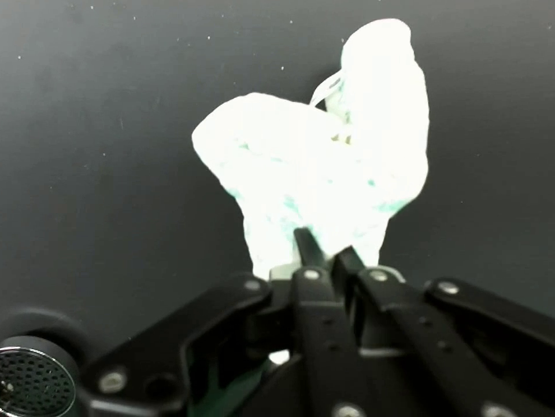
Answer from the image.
which nearer the spot at [307, 373] or the spot at [10, 226]: The spot at [307, 373].
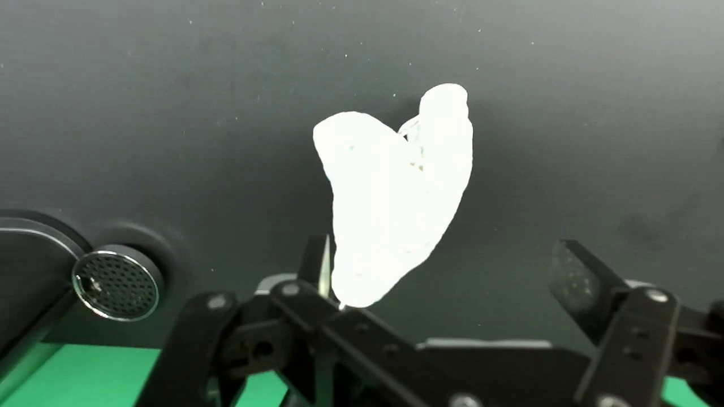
which nearer the spot at [104, 293] or the spot at [276, 354]: The spot at [276, 354].
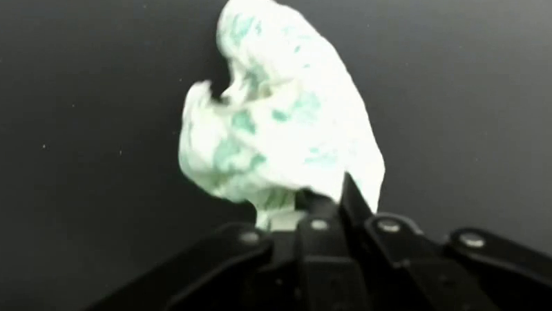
which nearer the spot at [536, 279] or the spot at [427, 63]: The spot at [536, 279].
